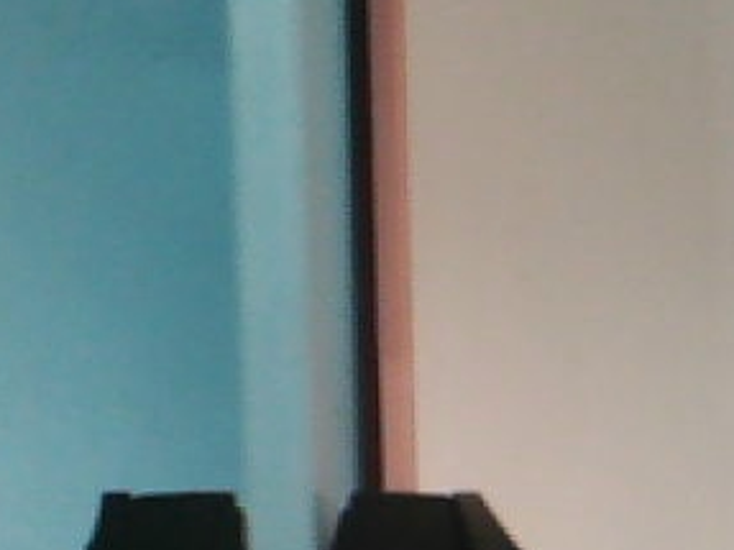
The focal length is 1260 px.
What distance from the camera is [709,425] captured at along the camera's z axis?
0.249 meters

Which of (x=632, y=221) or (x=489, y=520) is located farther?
(x=632, y=221)

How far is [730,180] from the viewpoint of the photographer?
0.240 m

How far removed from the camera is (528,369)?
25.1 cm

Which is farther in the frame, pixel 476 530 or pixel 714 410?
pixel 714 410

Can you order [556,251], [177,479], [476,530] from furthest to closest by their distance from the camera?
[556,251], [177,479], [476,530]

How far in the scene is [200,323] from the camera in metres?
0.223

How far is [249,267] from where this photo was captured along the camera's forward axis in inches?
4.61

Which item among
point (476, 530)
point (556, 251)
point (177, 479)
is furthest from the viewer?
point (556, 251)

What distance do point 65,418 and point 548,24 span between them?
0.115 meters

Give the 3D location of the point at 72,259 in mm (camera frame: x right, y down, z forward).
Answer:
(-51, -3, 217)

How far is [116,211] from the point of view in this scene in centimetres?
21.9

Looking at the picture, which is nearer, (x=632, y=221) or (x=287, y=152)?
(x=287, y=152)

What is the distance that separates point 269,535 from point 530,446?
0.159 m

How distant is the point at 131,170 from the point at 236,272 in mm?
26

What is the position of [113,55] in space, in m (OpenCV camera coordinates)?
(-0.044, -0.038, 0.216)

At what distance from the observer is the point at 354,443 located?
0.461 feet

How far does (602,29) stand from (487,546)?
156 mm

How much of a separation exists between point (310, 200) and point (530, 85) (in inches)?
5.07

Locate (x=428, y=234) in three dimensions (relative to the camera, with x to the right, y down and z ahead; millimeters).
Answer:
(12, -8, 248)

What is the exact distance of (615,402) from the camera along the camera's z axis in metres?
0.250

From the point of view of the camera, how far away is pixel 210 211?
22.5 centimetres

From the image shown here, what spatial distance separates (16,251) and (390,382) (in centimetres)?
7.7
